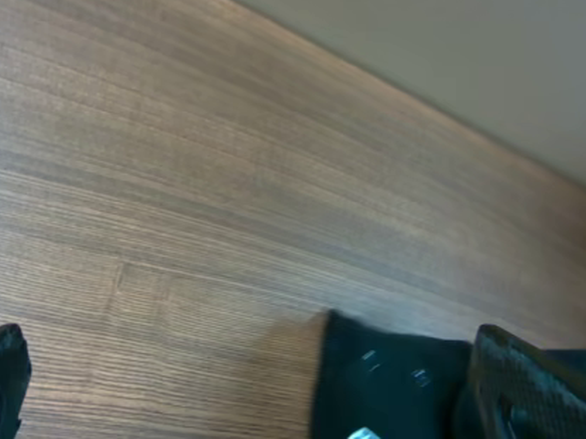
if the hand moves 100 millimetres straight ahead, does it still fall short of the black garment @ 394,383 yes
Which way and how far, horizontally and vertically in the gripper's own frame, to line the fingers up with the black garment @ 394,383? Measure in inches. The gripper should go 4.3 inches right and 8.7 inches down.
